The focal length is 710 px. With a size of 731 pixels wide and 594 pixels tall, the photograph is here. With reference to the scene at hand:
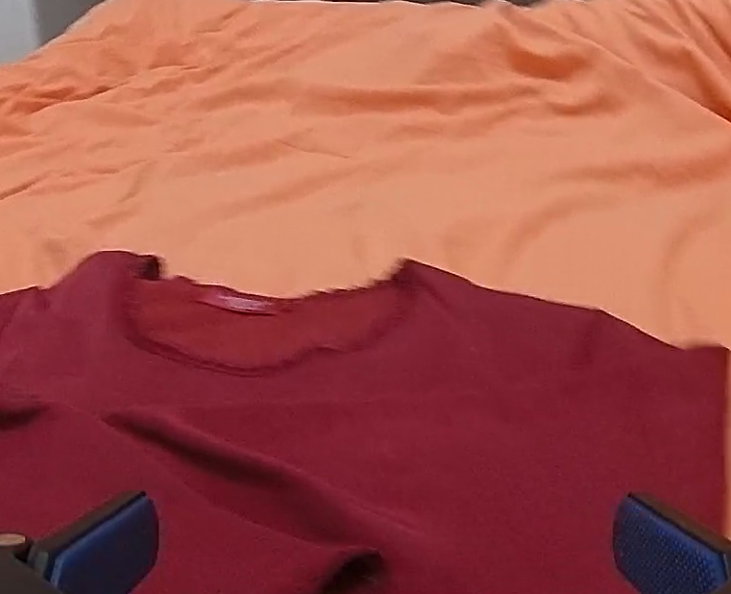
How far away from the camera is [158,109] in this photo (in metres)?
0.952

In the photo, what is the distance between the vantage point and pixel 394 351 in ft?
1.103

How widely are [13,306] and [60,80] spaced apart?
0.726 m

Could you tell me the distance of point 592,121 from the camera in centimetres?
65.4

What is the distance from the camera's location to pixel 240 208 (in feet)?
1.804

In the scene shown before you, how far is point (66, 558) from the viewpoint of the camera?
0.301 feet

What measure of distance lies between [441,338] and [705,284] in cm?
16.3

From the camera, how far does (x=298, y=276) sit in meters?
0.435

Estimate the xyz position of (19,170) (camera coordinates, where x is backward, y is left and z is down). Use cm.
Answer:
(-74.5, 40.0, -14.9)

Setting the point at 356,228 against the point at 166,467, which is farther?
the point at 356,228

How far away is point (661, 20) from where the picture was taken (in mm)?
682

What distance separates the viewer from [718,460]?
0.234 m

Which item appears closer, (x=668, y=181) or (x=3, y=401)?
(x=3, y=401)

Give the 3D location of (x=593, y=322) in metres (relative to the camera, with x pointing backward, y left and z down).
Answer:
(-0.334, -0.111, 0.012)

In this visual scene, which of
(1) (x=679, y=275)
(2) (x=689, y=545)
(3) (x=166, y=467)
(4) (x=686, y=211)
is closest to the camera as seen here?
(2) (x=689, y=545)

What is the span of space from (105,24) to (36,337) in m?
0.966

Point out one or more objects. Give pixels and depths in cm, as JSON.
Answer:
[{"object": "dark red shirt", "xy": [341, 429], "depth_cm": 27.9}, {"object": "orange bedspread", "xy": [475, 160], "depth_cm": 59.2}]

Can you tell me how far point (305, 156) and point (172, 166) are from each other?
144 millimetres
